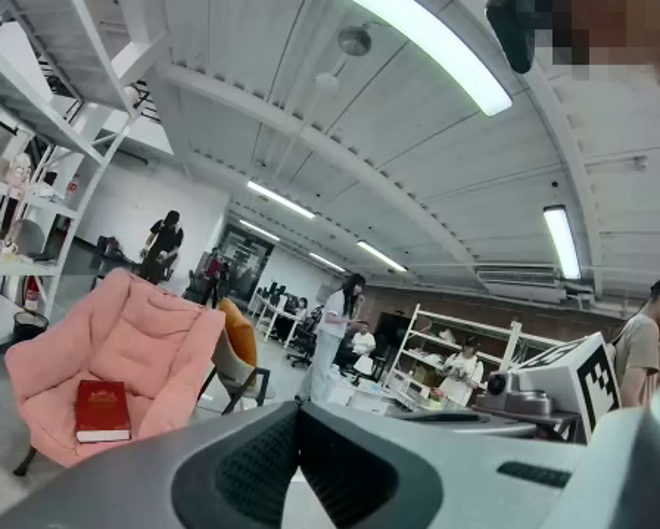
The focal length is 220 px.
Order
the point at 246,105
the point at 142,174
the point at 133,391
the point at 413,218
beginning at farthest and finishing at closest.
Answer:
the point at 142,174
the point at 413,218
the point at 246,105
the point at 133,391

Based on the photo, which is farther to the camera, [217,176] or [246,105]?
[217,176]

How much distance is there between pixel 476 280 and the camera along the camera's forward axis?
390.1 cm

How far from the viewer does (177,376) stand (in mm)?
647

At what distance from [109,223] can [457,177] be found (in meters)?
6.189

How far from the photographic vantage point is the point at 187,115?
261.4 cm

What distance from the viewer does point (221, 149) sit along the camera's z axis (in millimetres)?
3340

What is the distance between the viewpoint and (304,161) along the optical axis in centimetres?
303.8

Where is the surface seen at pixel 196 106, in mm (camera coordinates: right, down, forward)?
(-1687, -2195, 2402)

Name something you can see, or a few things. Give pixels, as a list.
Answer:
- book (102,413)

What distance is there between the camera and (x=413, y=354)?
3899 mm

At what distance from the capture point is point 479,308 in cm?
379.1

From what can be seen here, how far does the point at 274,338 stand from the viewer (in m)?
4.580

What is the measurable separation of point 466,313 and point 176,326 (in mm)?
4581

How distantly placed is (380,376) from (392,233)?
117.30 inches

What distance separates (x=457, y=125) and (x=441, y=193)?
1006mm

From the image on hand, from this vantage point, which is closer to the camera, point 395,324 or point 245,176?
point 245,176

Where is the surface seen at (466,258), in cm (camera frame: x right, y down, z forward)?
(221.9, -14.1, 343.6)
